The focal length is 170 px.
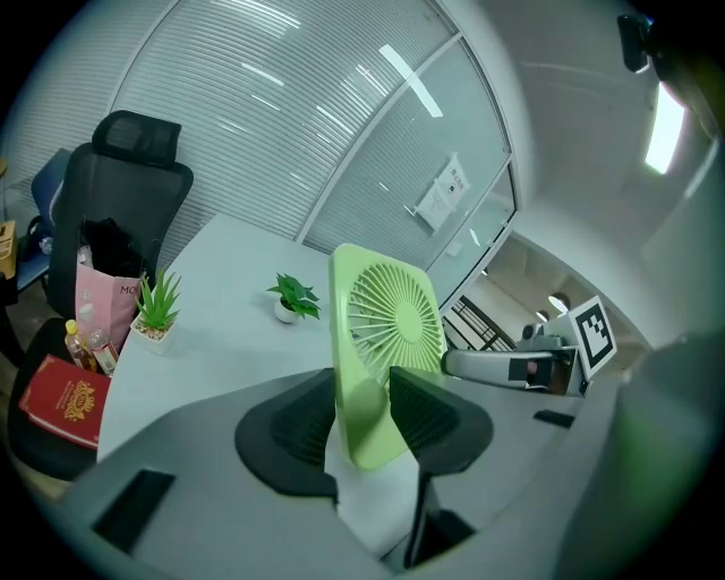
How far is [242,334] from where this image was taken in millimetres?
271

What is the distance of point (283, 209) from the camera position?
70.2cm

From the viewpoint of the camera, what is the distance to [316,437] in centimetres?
7.1

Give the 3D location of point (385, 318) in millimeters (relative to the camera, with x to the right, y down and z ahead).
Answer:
(19, 23, 120)

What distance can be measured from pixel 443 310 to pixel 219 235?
244.2cm

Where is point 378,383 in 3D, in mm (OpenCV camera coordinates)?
(13, 64, 103)

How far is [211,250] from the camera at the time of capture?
1.233ft

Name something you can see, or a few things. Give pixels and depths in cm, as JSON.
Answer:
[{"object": "fan", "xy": [392, 312], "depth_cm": 12.3}]

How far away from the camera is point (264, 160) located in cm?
54.4

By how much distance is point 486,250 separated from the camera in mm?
1903

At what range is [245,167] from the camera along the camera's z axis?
524mm

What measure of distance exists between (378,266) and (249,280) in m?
0.395

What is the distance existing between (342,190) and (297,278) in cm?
51.4

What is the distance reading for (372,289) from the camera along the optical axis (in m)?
0.121

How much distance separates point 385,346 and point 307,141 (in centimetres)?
82.4

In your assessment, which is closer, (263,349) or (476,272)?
(263,349)

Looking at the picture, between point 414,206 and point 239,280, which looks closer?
point 239,280

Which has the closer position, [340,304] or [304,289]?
[340,304]
